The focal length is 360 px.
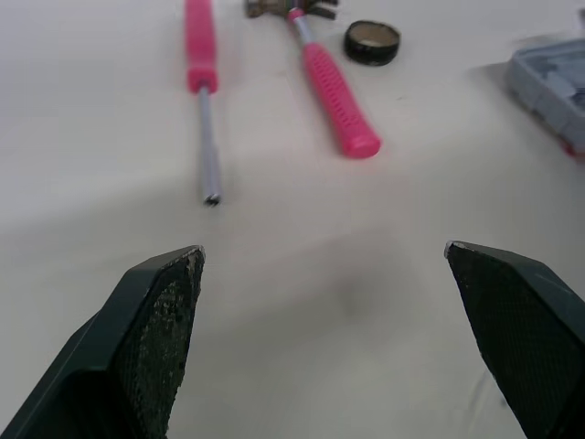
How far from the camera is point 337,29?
24.4 centimetres

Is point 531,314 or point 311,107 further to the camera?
point 311,107

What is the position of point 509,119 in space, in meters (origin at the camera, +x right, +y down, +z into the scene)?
(0.130, -0.062, 0.211)

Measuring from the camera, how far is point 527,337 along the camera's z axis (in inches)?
2.69

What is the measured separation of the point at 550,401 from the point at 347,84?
0.568 ft

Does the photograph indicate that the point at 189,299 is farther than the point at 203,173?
No

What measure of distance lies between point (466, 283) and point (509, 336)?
0.064 feet

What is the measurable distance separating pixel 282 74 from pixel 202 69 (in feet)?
0.154

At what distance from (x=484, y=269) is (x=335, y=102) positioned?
13.1 cm

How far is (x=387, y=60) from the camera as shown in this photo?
23.0cm

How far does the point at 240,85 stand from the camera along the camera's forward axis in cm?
20.2

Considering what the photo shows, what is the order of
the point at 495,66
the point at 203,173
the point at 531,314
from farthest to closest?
the point at 495,66 > the point at 203,173 > the point at 531,314

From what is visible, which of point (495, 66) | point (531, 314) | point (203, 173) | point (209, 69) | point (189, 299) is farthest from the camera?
point (495, 66)

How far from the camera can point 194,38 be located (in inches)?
7.86

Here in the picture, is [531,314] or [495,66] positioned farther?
[495,66]

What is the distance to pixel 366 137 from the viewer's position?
0.182m

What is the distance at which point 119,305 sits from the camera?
6.4 centimetres

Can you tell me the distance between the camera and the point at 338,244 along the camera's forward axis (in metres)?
0.153

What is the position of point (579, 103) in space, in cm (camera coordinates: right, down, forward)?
(17.5, -7.3, 21.4)

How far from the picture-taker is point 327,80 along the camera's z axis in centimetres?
19.8

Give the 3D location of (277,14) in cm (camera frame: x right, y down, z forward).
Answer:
(-1.1, -14.6, 24.6)

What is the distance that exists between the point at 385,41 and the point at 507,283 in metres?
0.213

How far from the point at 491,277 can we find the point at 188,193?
124 millimetres
